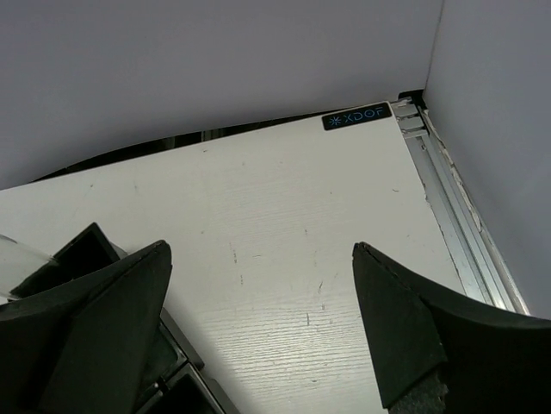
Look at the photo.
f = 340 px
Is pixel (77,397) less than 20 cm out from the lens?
yes
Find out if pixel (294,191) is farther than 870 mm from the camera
no
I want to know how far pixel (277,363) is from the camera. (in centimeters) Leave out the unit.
39.8
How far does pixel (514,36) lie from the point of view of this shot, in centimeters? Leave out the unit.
32.8
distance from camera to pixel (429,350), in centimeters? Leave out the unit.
7.6
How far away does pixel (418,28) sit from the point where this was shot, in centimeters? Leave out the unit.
46.6
